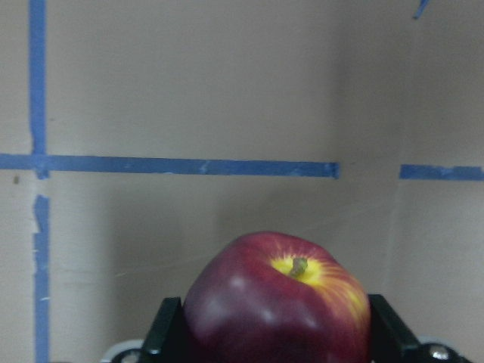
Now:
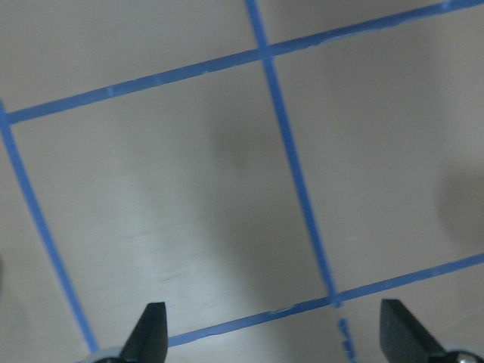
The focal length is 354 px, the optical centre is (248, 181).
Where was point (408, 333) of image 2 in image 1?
on the gripper
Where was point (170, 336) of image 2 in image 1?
out of view
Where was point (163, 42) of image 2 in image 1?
out of view
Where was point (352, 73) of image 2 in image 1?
out of view
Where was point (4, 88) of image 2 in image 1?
out of view
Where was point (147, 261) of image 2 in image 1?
out of view
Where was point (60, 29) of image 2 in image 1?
out of view
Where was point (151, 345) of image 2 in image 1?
on the gripper
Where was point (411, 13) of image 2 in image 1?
out of view
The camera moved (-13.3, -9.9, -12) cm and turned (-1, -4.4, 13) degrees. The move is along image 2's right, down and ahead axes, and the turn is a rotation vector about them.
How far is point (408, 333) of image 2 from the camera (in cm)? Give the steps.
Same point in image 1: it moves with the camera, so can't triangulate
Depth ≈ 11.7 cm
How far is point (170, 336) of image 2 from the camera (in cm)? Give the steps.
Same point in image 1: out of view, so can't triangulate
Depth ≈ 36.7 cm
